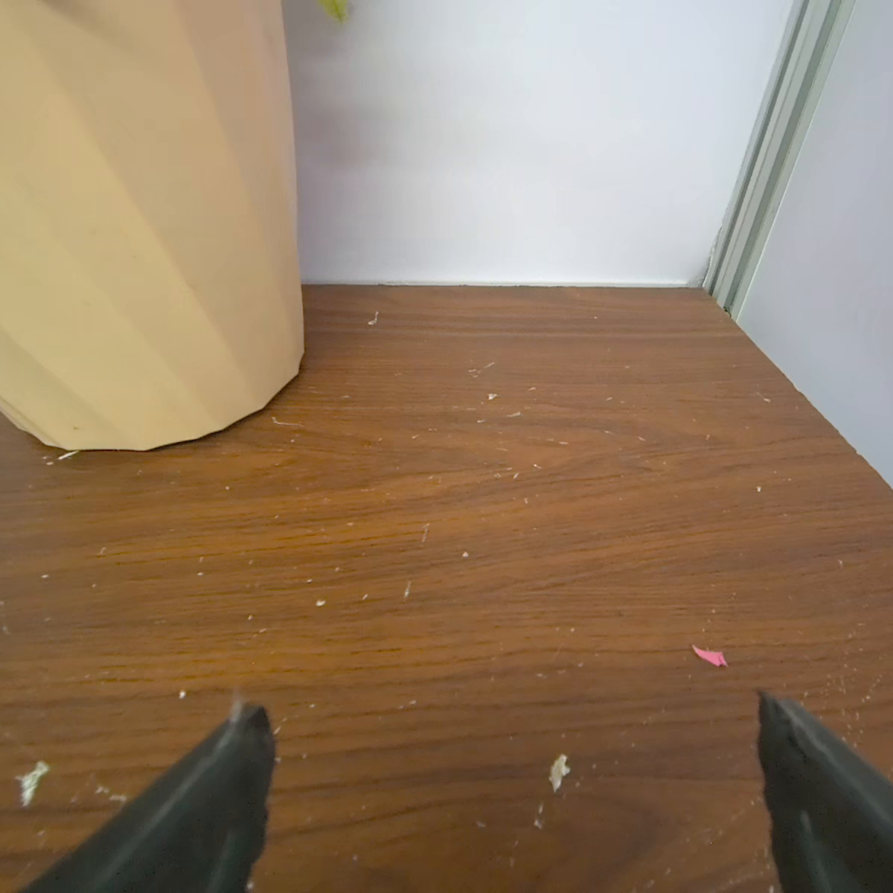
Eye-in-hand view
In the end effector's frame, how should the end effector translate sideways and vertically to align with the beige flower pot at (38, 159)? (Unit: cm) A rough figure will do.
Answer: 16 cm to the left, 9 cm up.
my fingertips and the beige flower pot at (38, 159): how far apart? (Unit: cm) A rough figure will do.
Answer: About 22 cm.
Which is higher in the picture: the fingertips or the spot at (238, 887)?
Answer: The fingertips.
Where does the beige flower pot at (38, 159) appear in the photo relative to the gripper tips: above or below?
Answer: Above.
